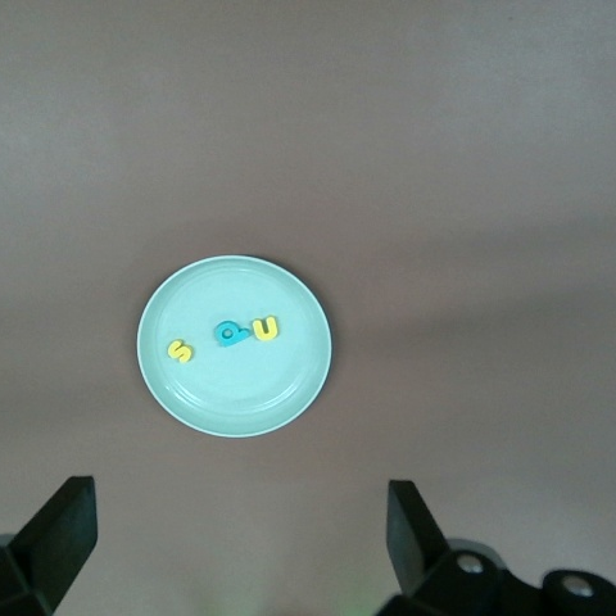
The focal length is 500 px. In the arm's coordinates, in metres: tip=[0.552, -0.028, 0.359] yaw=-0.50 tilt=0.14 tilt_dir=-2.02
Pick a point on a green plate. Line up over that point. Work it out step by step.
Green plate: at (236, 392)
Where the gripper would land: (261, 281)
Offset right in the image ≈ -0.030 m
Offset up in the image ≈ -0.122 m
Image right, in the arm's axes = (cos(yaw), sin(yaw)) = (cos(-0.50), sin(-0.50)) = (0.878, -0.479)
Image up, in the arm's axes = (-sin(yaw), cos(yaw)) = (0.479, 0.878)
Move = offset right * image right + offset up * image up = -0.030 * (0.878, -0.479) + (-0.122) * (0.479, 0.878) = (-0.085, -0.093) m
Goal = tip + move = (0.552, -0.028) + (-0.085, -0.093) = (0.467, -0.121) m
Length of the move = sqrt((-0.085)^2 + (-0.093)^2) = 0.126 m
Already lined up (within 0.02 m)? 0.126 >= 0.02, so no
